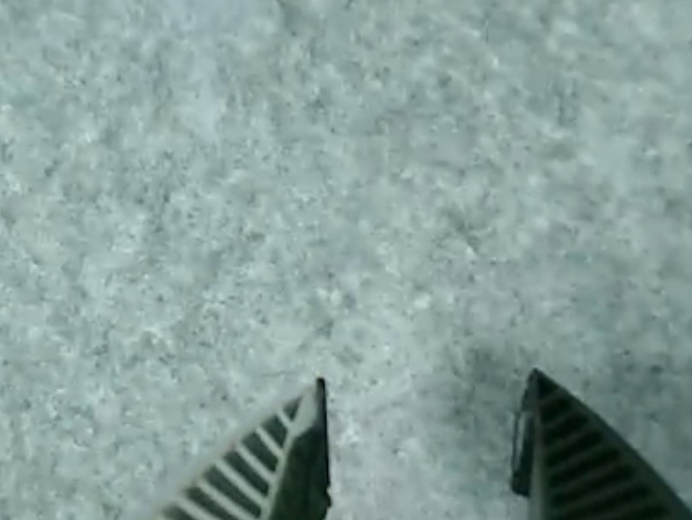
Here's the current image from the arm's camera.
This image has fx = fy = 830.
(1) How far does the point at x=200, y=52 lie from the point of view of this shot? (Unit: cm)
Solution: ~16.9 cm
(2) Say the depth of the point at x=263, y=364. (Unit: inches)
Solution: ~6.2 in
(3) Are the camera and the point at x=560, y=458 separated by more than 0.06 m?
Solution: Yes
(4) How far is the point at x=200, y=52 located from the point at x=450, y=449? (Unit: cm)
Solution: ~9.1 cm
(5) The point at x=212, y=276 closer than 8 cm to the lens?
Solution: No
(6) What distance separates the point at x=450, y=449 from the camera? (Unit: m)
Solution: ~0.144 m
